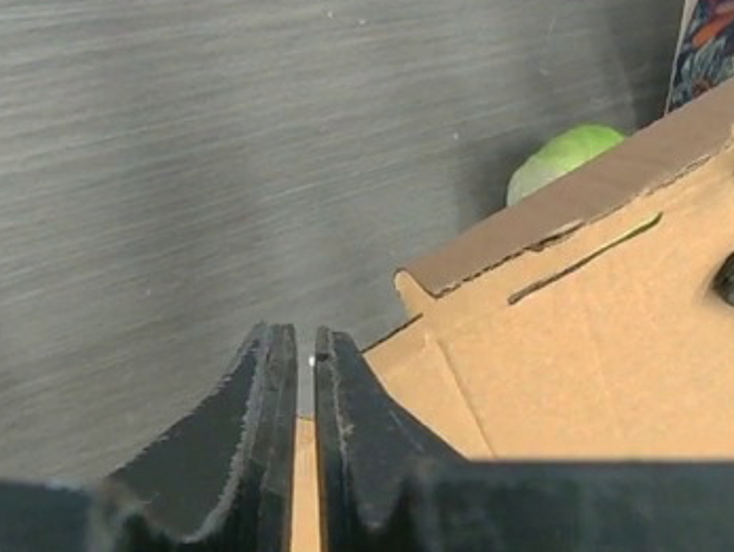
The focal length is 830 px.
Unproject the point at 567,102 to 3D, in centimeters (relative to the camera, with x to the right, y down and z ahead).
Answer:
(13.7, -11.9, 57.3)

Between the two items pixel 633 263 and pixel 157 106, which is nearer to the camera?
pixel 633 263

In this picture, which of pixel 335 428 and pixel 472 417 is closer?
pixel 335 428

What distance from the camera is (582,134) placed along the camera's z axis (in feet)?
1.60

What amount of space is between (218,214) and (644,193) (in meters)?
0.29

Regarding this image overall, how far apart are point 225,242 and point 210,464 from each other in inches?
13.93

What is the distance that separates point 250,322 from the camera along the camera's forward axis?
17.03 inches

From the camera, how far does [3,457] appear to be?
1.192 feet

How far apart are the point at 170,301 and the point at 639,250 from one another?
27.5 centimetres

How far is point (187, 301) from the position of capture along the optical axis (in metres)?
0.42

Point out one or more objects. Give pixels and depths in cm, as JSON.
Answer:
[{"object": "cardboard", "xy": [618, 347], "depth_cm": 20.4}]

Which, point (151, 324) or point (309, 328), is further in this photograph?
point (309, 328)

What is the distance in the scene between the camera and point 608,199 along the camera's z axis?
17.2cm

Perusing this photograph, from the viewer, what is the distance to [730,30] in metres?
0.54

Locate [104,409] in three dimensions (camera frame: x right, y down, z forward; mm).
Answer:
(-124, 63, 389)

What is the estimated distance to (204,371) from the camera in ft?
1.37

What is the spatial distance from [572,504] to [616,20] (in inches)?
24.93

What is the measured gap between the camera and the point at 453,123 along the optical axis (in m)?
0.52
